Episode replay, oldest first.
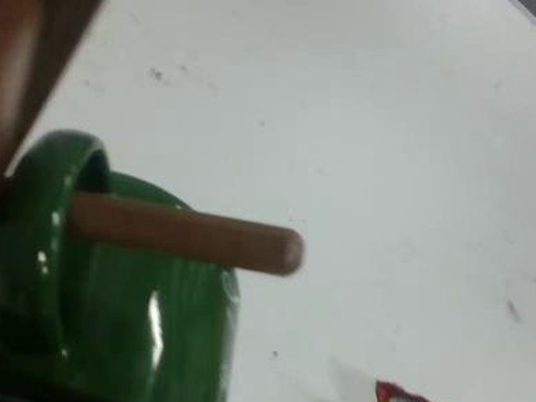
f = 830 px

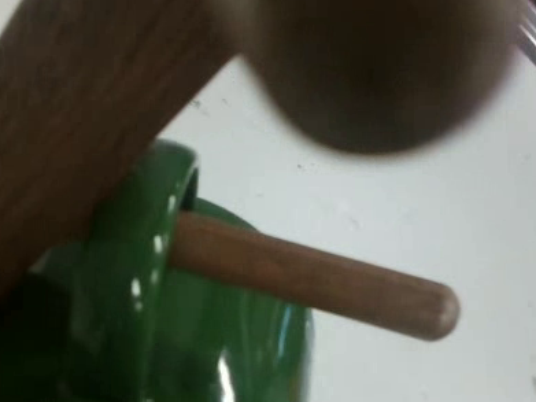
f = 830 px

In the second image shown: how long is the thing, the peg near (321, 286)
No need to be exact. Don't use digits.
Two inches
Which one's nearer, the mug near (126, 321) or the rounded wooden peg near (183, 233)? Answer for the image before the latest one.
The rounded wooden peg
